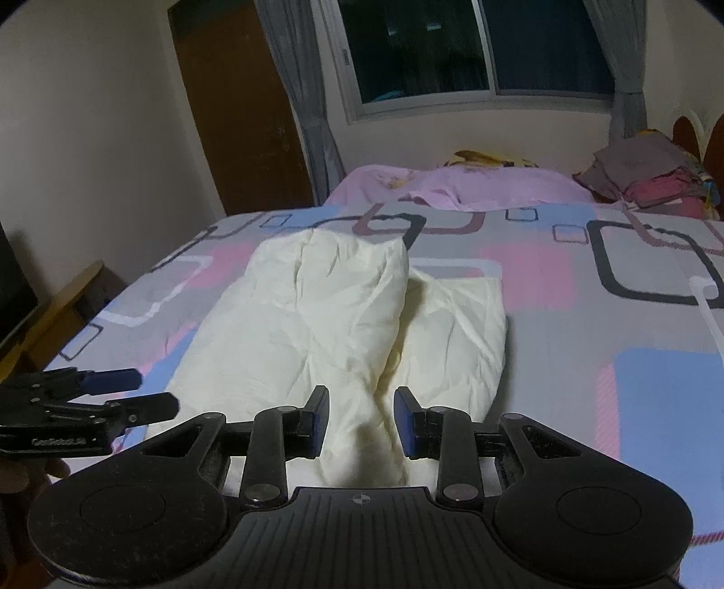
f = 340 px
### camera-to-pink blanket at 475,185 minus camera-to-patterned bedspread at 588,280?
42.3 cm.

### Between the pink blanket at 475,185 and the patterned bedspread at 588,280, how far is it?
approx 50.7 cm

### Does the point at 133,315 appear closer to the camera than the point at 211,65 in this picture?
yes

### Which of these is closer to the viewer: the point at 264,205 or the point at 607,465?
It looks like the point at 607,465 is nearer.

